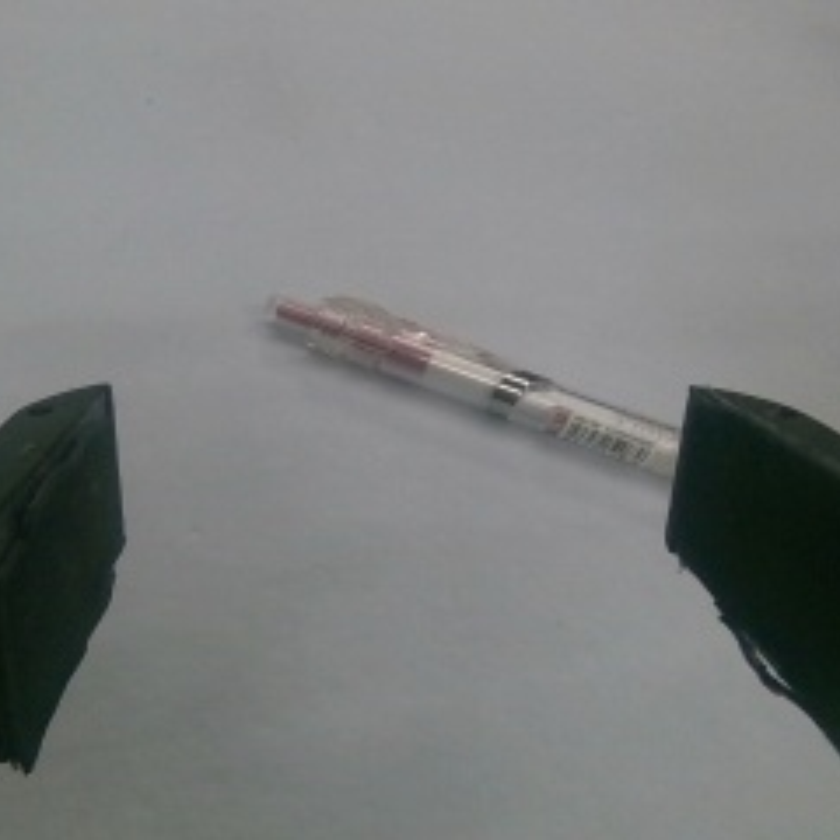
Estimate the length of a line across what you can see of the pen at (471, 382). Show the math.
True size ~ 1.3 cm
Edge pixels: (464, 404), (483, 351)
Size in pixels = sqrt((483 - 464)**2 + (404 - 351)**2) = 56 px
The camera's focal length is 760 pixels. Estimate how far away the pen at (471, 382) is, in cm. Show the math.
Distance = focal length * true size / size in pixels = 760 * 1.3 / 56 = 17.6 cm
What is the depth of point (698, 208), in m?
0.243
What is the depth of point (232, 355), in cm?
17.2
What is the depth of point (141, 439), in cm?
15.6
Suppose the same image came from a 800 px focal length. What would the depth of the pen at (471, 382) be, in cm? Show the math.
Distance = focal length * true size / size in pixels = 800 * 1.3 / 56 = 18.6 cm
